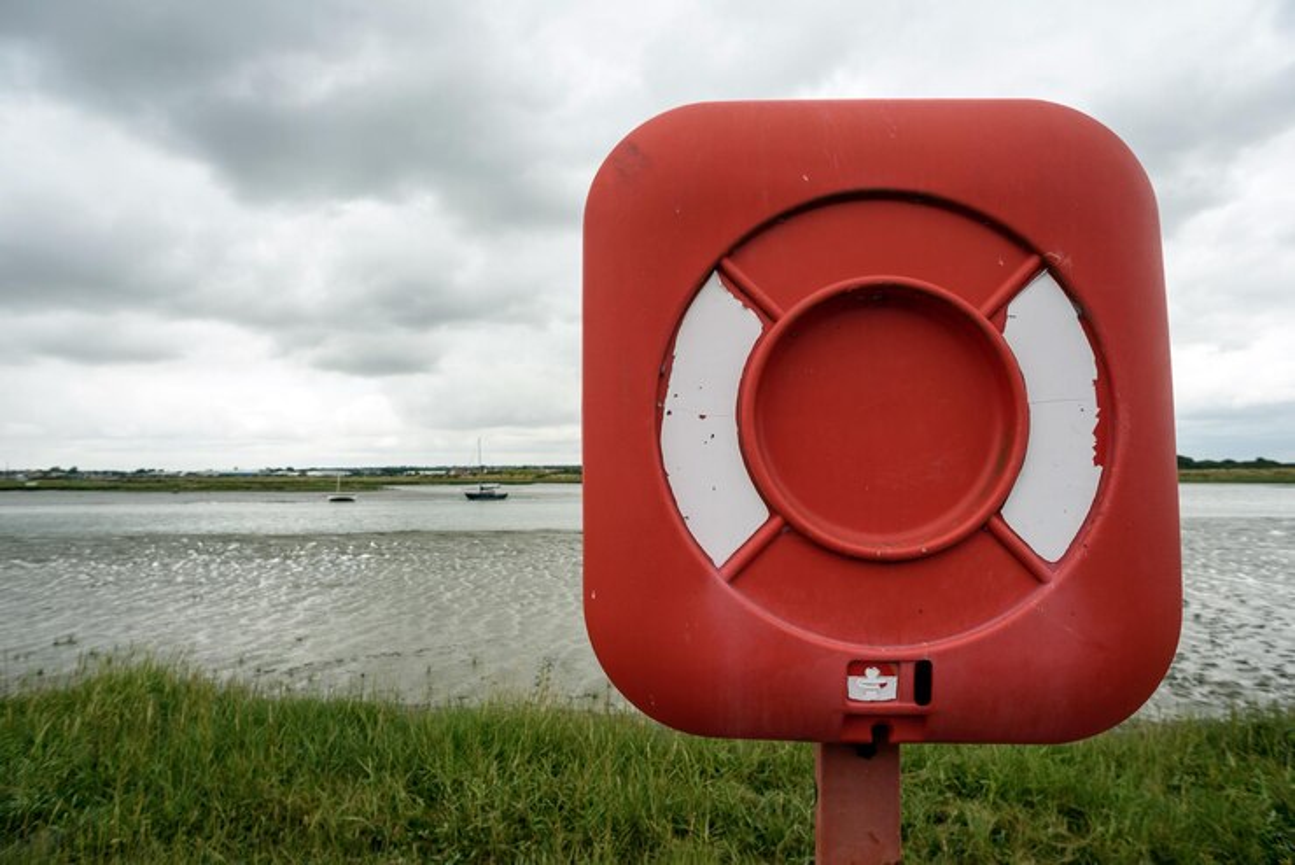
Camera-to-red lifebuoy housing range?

4.4 feet

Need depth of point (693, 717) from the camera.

4.4 feet

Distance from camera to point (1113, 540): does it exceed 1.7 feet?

yep

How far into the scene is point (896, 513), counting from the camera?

4.3 feet

